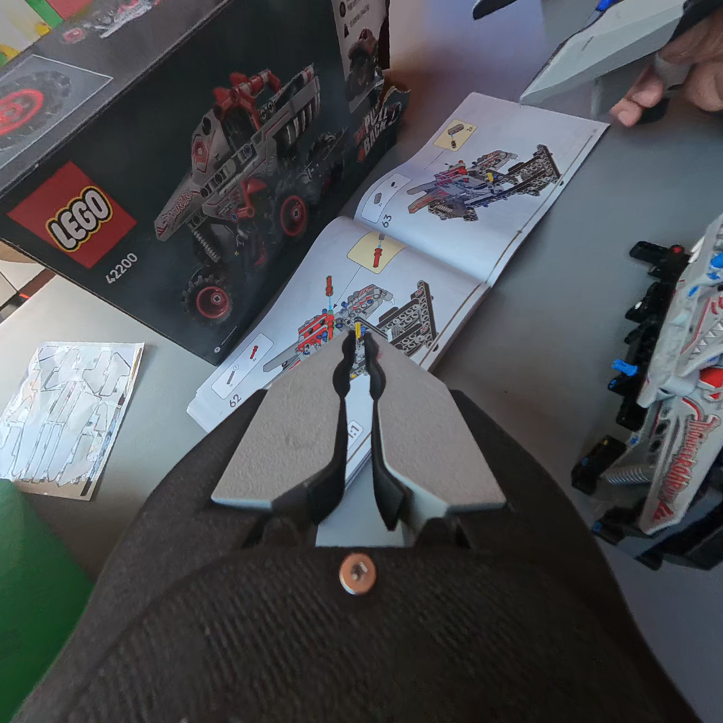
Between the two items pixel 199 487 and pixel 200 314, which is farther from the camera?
pixel 200 314

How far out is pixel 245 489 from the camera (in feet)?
0.219

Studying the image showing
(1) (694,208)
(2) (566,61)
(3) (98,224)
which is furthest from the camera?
(1) (694,208)

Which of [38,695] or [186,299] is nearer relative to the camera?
[38,695]

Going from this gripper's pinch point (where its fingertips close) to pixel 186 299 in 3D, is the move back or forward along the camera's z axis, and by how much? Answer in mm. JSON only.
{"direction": "forward", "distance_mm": 28}

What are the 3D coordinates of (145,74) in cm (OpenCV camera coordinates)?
(-8.5, -11.3, 12.0)

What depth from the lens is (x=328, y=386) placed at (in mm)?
97

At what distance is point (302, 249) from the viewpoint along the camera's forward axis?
0.248 meters

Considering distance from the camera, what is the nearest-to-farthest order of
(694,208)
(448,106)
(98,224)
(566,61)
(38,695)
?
(38,695) < (98,224) < (566,61) < (694,208) < (448,106)

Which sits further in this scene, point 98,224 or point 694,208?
point 694,208

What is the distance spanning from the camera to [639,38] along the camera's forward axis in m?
0.142

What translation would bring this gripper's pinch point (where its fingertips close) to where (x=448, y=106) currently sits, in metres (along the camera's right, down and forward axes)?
(0.085, -0.234, 0.144)

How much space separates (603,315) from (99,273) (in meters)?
0.283

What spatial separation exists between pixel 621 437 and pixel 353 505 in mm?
158

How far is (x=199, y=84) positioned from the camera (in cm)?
13.6

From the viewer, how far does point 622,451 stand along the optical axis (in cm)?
14.8

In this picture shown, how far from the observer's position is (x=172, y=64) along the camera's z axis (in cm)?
12.5

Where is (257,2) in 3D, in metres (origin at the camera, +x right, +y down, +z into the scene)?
(-0.048, -0.166, 0.140)

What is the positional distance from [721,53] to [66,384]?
0.501 meters

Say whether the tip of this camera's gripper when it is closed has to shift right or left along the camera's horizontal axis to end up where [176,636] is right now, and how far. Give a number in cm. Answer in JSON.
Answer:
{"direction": "left", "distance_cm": 2.6}

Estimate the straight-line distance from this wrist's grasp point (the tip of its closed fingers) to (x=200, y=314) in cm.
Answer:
11.1

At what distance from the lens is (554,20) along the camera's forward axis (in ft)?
0.649

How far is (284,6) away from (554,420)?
0.862 feet

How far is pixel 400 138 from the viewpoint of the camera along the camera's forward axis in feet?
0.953

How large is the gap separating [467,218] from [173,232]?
192 mm

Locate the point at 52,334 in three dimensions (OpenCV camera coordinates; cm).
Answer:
(-27.3, -2.3, 26.8)

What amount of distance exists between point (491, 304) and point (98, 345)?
31.7 cm
